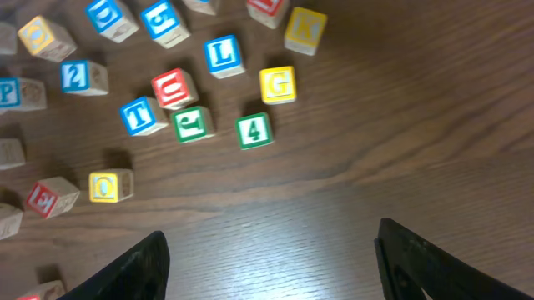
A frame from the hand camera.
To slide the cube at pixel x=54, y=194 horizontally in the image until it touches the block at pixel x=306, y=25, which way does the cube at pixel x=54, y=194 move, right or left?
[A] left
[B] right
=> B
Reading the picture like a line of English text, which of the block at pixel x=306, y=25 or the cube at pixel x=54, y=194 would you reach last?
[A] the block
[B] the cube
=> A
